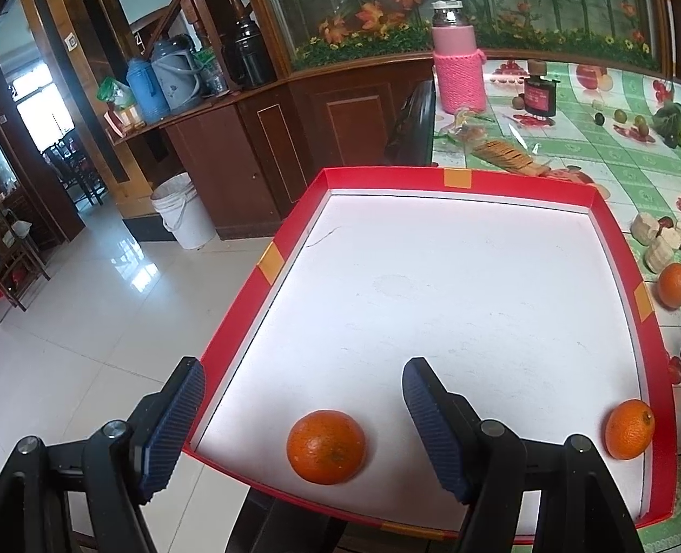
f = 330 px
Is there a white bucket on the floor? Yes, there is.
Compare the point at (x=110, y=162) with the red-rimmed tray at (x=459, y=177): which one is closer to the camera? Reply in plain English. That's the red-rimmed tray at (x=459, y=177).
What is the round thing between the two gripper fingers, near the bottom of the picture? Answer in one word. Orange
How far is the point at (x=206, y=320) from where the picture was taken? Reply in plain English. The camera is 1.326 m from the point at (x=206, y=320).
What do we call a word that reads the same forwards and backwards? A word that reads the same in both directions is called a palindrome.
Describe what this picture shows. A two-fingered gripper is held over a shallow white tray with a red rim that has round orange fruits in it, next to a table with a green patterned cloth in a room with wooden cabinets and a tiled floor.
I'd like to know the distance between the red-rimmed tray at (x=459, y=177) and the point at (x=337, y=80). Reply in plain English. The distance is about 1.162 m.
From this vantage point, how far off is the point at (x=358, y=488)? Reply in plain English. Roughly 0.134 m from the viewpoint.
